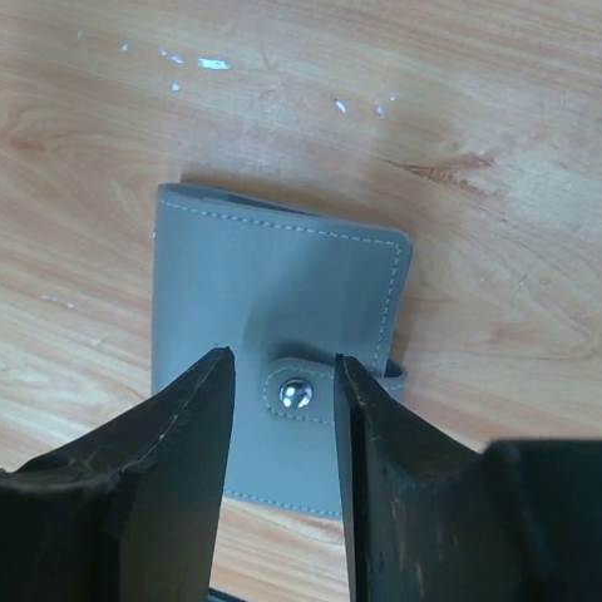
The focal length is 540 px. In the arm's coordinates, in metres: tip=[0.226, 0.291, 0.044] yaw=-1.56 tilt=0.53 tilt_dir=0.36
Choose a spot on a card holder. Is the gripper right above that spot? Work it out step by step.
Card holder: at (280, 279)
Going straight down, the gripper lands at: (291, 344)
Offset right in the image ≈ -0.003 m
Offset up in the image ≈ 0.021 m
Image right, in the arm's axes = (cos(yaw), sin(yaw)) = (cos(-1.56), sin(-1.56)) = (0.011, -1.000)
Image up, in the arm's axes = (-sin(yaw), cos(yaw)) = (1.000, 0.011)
Move = offset right × image right + offset up × image up = -0.003 × (0.011, -1.000) + 0.021 × (1.000, 0.011) = (0.021, 0.003) m
Goal = tip + move = (0.226, 0.291) + (0.021, 0.003) = (0.247, 0.294) m
Length of the move = √(0.021² + 0.003²) = 0.021 m
Lined up (within 0.02 m)? 0.021 ≥ 0.02, so no
